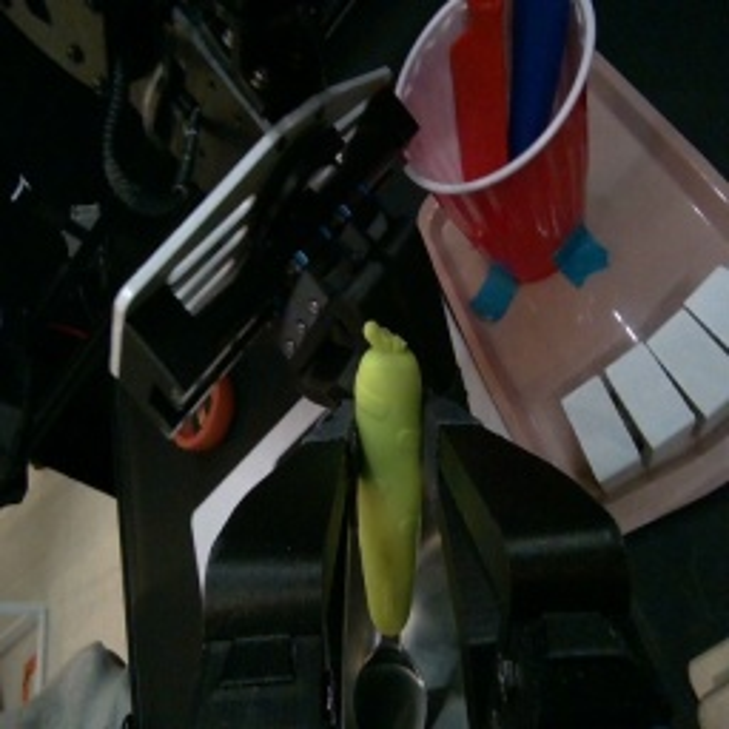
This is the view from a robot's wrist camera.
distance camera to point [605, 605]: 7.2 centimetres
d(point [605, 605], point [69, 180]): 76.3 centimetres
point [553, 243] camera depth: 25.7 centimetres
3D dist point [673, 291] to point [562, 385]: 6.9 centimetres
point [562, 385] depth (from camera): 26.2 centimetres
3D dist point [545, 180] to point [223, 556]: 19.8 centimetres
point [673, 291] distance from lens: 24.3 centimetres
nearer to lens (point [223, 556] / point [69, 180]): point [223, 556]
